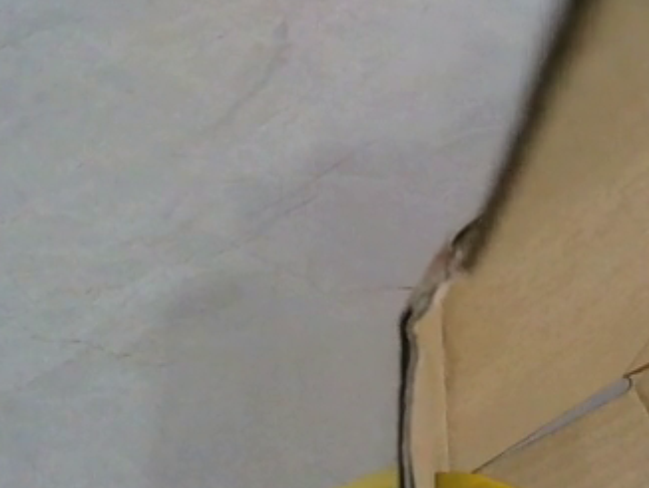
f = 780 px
Can you tell if the point at (399,371) is closer to the camera than the point at (239,134)? yep
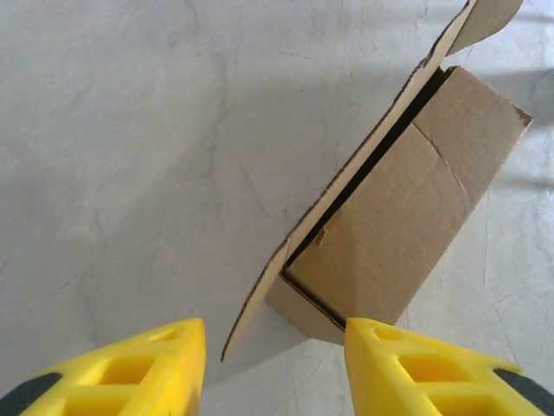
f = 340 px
Can you tell if the point at (532,20) is closer to the camera than the point at (296,282)? nope
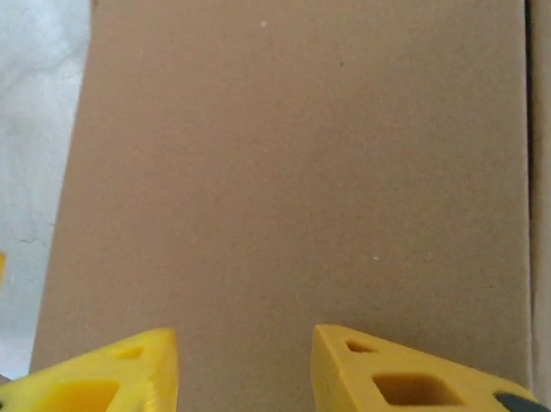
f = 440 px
Can you tell if the point at (163,65) is closer to the camera than the point at (19,59)? yep
